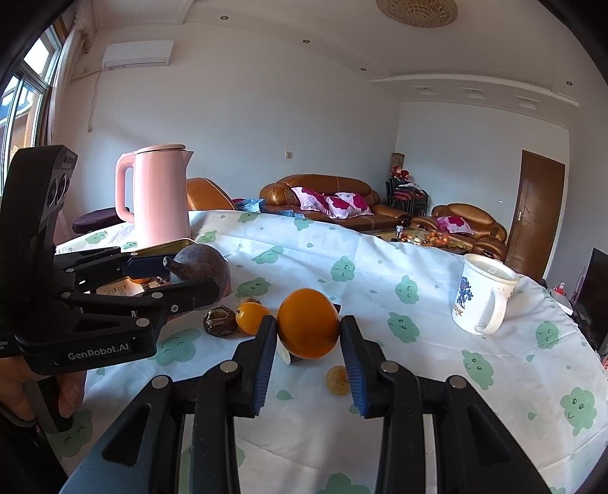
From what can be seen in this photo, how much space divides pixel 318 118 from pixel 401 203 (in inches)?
78.12

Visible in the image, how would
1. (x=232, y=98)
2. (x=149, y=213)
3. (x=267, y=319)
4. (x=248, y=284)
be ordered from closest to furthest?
(x=267, y=319) < (x=248, y=284) < (x=149, y=213) < (x=232, y=98)

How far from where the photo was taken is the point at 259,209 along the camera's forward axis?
1.487m

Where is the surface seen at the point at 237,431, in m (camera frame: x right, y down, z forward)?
(-0.052, 0.128, 0.136)

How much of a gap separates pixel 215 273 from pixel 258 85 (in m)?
3.060

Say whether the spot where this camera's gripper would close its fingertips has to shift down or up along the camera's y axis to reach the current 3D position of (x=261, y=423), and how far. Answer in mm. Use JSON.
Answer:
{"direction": "down", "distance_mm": 89}

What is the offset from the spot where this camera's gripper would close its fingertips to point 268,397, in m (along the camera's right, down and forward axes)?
(-0.034, 0.078, 0.043)

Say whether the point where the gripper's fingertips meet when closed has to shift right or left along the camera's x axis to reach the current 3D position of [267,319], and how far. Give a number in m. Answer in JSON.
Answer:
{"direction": "left", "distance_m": 0.021}

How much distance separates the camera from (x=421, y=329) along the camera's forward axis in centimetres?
27.5

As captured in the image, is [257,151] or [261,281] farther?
[257,151]

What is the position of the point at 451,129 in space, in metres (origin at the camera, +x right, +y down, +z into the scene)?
(2.627, -2.400, 3.135)

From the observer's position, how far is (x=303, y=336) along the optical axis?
0.368ft

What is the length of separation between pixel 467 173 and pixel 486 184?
411 millimetres

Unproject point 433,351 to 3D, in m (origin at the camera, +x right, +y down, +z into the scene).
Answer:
(0.152, 0.107, 0.236)

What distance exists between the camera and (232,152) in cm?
242.6

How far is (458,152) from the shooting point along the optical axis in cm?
317.2

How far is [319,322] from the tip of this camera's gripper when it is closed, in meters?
0.016

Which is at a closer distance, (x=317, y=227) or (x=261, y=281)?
(x=261, y=281)

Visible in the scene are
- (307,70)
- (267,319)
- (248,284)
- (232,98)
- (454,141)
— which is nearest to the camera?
(267,319)

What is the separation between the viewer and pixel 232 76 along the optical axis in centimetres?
199.3

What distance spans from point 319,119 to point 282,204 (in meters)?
1.525

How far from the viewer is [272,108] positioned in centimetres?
247.7

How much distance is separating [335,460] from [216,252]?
0.591ft

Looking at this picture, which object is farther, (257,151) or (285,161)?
(285,161)

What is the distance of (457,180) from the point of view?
3312 millimetres

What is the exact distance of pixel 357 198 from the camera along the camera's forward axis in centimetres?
312.0

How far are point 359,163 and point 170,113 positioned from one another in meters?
3.027
